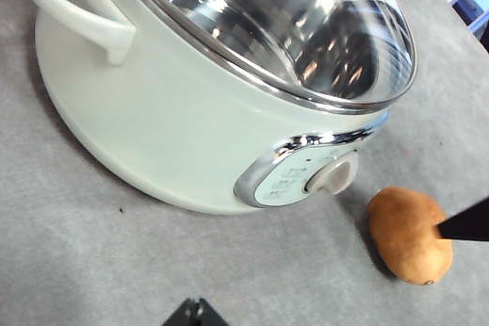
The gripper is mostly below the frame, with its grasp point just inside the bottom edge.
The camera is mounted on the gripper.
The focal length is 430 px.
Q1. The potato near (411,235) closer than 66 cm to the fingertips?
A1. yes

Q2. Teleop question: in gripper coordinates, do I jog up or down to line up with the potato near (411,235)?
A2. down

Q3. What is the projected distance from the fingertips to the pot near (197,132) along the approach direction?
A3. approximately 12.1 cm

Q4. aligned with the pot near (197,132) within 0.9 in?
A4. no

